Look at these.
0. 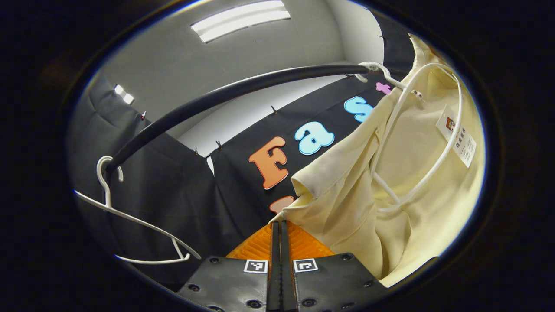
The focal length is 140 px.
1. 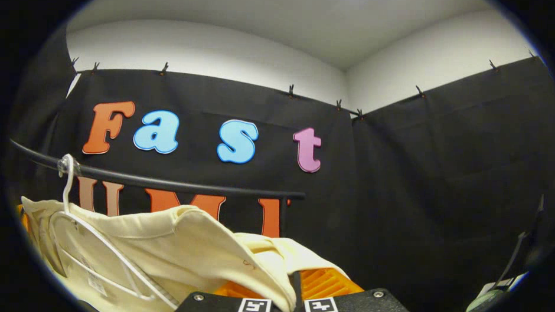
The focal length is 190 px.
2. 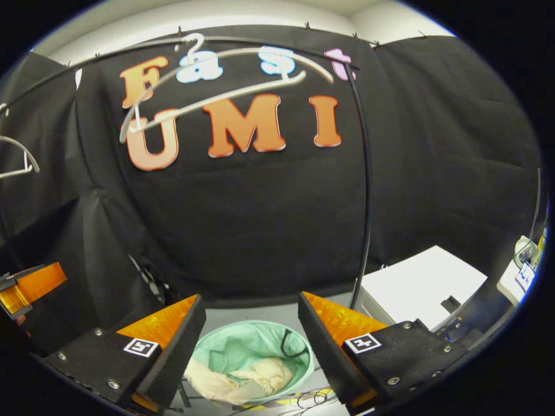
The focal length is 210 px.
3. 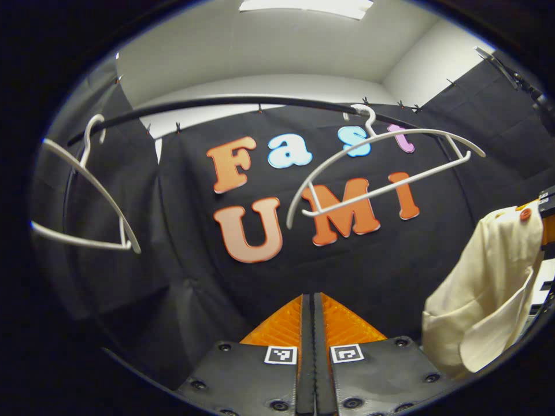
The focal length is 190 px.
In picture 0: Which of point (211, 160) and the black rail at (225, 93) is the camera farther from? Point (211, 160).
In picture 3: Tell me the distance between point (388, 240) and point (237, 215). Approx. 660 mm.
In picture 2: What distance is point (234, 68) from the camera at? Approx. 800 mm.
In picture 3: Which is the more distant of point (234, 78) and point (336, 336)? Point (234, 78).
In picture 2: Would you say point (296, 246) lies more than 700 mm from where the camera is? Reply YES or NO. YES.
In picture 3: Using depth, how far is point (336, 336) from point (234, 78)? Approx. 2323 mm.
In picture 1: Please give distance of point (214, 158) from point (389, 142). Approx. 1144 mm.
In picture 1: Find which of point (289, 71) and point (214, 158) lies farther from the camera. Point (289, 71).
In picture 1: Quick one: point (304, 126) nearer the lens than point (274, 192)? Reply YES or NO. NO.
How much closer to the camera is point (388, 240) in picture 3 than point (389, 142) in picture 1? 491 mm.
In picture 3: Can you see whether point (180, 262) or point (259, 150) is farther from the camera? Point (259, 150).
